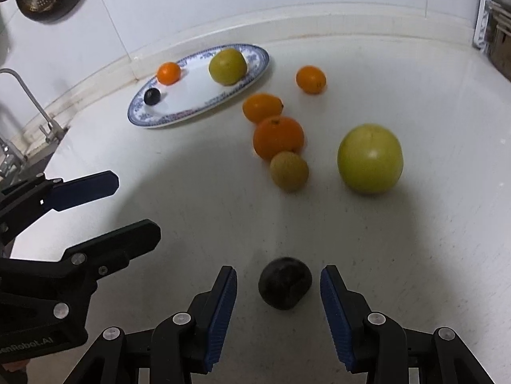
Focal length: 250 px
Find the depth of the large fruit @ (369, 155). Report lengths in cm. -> 14.6
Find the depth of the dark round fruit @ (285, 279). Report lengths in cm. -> 12.6
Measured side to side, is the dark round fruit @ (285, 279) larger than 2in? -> no
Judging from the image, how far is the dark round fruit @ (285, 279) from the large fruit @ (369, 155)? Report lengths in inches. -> 3.6
